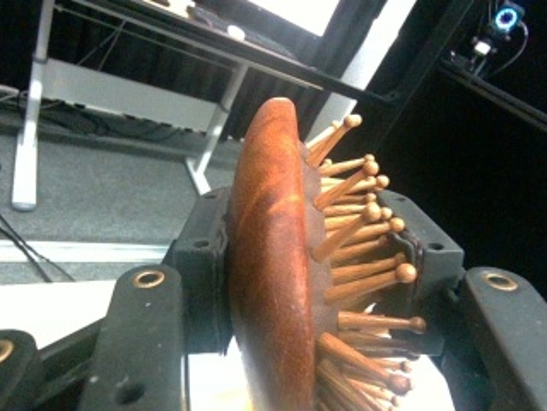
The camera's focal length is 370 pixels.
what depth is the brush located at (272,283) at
roughly 6.9 centimeters
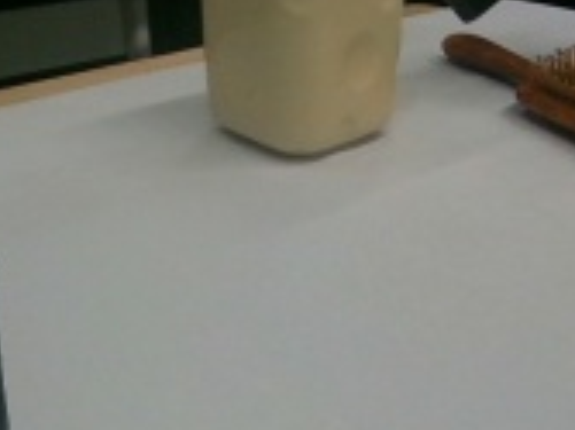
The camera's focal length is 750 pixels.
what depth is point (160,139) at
roughly 41.2 centimeters
